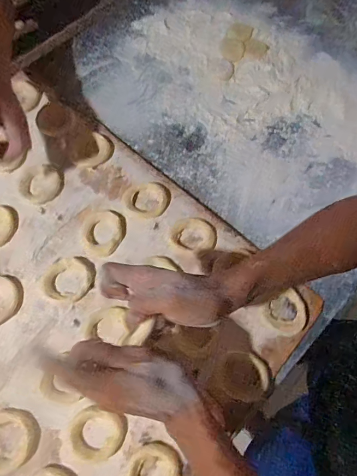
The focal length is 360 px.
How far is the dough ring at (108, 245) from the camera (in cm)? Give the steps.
Opposite edges: (103, 210), (103, 257)
Physical span ≈ 6.5 cm
Apparent span = 257 - 210 = 47 px
Distance from the camera = focal length · physical span / apparent span = 360 · 6.5 / 47 = 49.8 cm
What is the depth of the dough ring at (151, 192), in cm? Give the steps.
Opposite edges: (123, 200), (171, 200)
Physical span ≈ 6.9 cm
Apparent span = 171 - 123 = 48 px
Distance from the camera = focal length · physical span / apparent span = 360 · 6.9 / 48 = 51.8 cm
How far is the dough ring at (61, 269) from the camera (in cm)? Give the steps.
Opposite edges: (42, 279), (95, 279)
Physical span ≈ 6.9 cm
Apparent span = 95 - 42 = 53 px
Distance from the camera = focal length · physical span / apparent span = 360 · 6.9 / 53 = 46.9 cm
